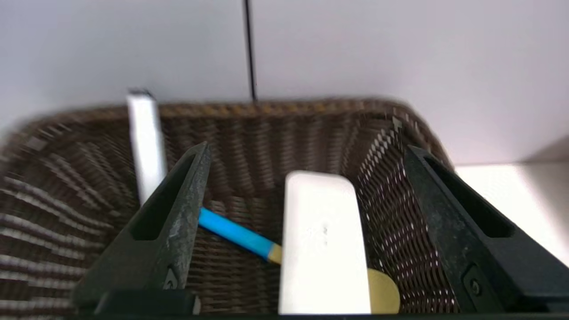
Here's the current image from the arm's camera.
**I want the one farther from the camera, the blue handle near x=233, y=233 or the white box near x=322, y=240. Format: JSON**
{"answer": "blue handle"}

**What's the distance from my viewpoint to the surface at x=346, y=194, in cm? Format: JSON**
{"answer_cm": 23.3}

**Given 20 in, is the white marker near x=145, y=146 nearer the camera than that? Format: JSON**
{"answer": true}

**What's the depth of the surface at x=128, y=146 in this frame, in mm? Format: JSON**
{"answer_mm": 227}

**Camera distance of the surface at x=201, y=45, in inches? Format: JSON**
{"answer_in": 7.3}

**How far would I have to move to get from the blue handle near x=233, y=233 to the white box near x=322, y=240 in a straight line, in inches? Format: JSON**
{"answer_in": 3.2}

